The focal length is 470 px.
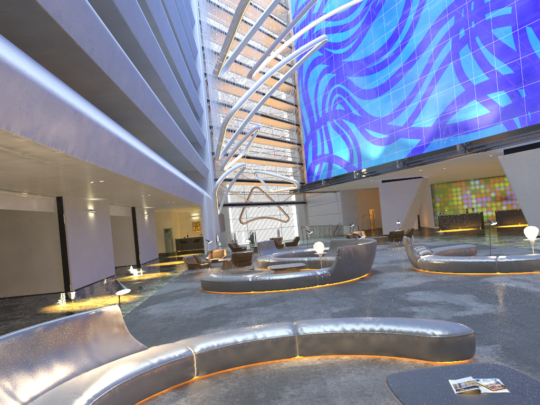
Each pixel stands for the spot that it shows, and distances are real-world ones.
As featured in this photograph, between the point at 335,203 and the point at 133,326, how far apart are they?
41.9 m

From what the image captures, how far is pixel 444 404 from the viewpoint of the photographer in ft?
11.3

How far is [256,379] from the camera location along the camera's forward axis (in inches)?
217

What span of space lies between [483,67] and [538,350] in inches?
820

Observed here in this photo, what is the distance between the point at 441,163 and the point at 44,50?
21359 mm

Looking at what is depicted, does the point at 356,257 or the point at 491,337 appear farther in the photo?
the point at 356,257

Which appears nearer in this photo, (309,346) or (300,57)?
(309,346)

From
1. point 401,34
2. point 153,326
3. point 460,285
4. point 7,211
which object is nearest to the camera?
point 153,326

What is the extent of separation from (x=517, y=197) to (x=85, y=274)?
1950 centimetres

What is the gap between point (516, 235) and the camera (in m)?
23.4

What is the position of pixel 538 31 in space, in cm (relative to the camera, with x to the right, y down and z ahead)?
(1148, -799, 2000)

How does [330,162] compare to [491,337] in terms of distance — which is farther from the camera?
[330,162]

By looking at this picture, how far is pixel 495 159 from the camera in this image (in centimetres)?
2613

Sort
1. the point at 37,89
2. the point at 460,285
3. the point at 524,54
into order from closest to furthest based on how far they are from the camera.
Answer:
the point at 37,89, the point at 460,285, the point at 524,54

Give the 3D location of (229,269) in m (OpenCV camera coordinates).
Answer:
(-1.69, 2.12, 19.36)

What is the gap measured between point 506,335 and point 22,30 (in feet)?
37.8

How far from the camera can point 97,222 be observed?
798 inches

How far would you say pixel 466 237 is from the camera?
25.5 meters

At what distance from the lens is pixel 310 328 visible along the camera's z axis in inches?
242

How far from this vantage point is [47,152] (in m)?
8.38

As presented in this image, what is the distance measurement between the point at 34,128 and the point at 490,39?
2195 cm

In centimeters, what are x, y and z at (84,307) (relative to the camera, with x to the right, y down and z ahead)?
(-499, 240, 1258)

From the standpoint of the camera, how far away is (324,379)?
17.4 ft
